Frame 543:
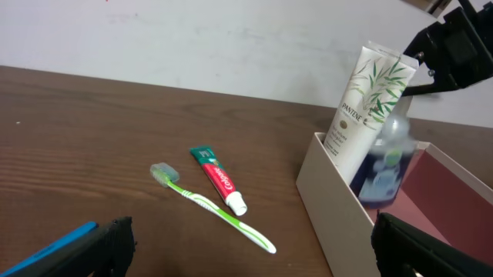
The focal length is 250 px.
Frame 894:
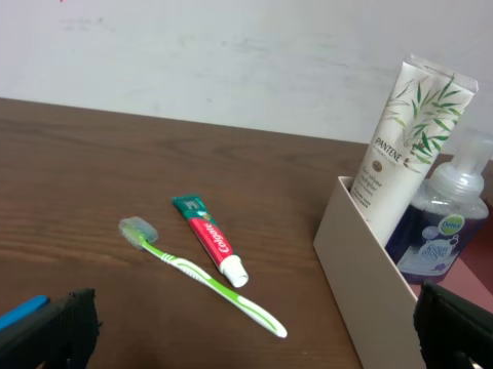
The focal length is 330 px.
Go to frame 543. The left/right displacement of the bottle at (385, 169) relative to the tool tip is 0.168 metres to the right.
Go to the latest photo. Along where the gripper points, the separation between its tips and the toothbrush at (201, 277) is 0.160 metres.
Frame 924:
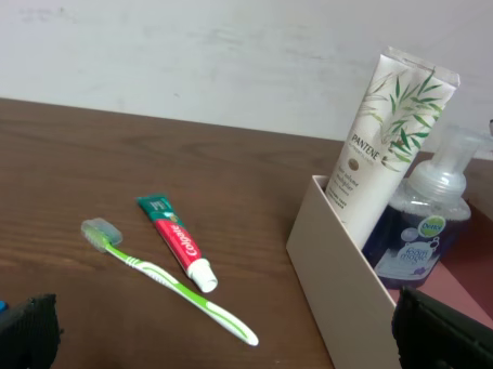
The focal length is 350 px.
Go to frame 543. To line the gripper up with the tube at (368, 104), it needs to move 0.121 metres to the right.
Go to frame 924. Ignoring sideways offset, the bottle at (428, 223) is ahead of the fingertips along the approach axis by 0.186 metres.
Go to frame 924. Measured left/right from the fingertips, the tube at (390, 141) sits 0.122 metres to the right.
